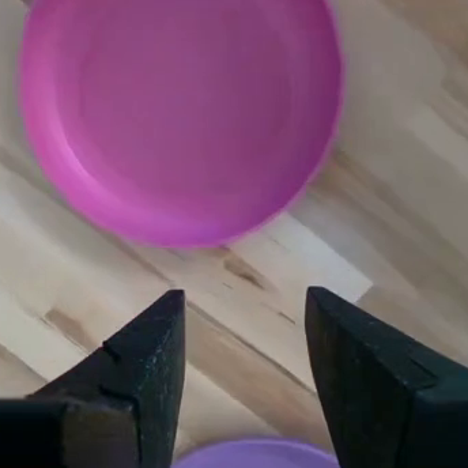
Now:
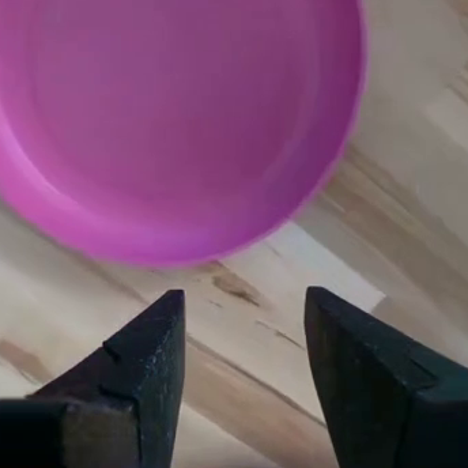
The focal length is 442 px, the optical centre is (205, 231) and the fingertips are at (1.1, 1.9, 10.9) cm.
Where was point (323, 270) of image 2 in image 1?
[318, 258]
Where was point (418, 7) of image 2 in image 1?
[397, 37]
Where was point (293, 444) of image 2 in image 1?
[293, 415]
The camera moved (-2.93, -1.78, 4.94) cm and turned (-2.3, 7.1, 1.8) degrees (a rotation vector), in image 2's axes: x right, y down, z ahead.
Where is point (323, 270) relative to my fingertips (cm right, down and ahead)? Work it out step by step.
Same point in image 1: (318, 258)
Lens distortion: small
Corrected for the turn = (318, 258) rotated by (2.3, -7.1, -1.8) degrees = (262, 237)
Disparity in x = 262 - 323 = -61 px
Pixels from centre = 262 - 205 = 57 px
Depth = (focal length * move right - pixels from centre * move ahead) / disparity = (442 * (-2.93) - 57 * 4.94) / (-61) = (-1295.06 - 281.58) / (-61) = -1576.64 / (-61) = 25.8 cm
Right of the camera = (x - centre x) * depth / focal length = (323 - 205) * 25.8 / 442 = 6.9 cm
Down from the camera = (y - centre y) * depth / focal length = (270 - 231) * 25.8 / 442 = 2.3 cm
Offset = (right, down, depth) - fingertips = (6.9, 2.3, 25.8) - (1.1, 1.9, 10.9) = (5.8, 0.4, 14.9) cm
Would the fingertips close on that exact spot? no
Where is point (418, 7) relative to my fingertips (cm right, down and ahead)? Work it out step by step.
Same point in image 1: (397, 37)
Lens distortion: small
Corrected for the turn = (397, 37) rotated by (2.3, -7.1, -1.8) degrees = (332, 20)
Disparity in x = 332 - 418 = -86 px
Pixels from centre = 332 - 205 = 127 px
Depth = (focal length * move right - pixels from centre * move ahead) / disparity = (442 * (-2.93) - 127 * 4.94) / (-86) = (-1295.06 - 627.38) / (-86) = -1922.44 / (-86) = 22.4 cm
Right of the camera ≈ 10.9 cm
Down from the camera ≈ -11.5 cm
Offset = (right, down, depth) - fingertips = (10.9, -11.5, 22.4) - (1.1, 1.9, 10.9) = (9.8, -13.4, 11.5) cm
Would the fingertips close on that exact spot? no
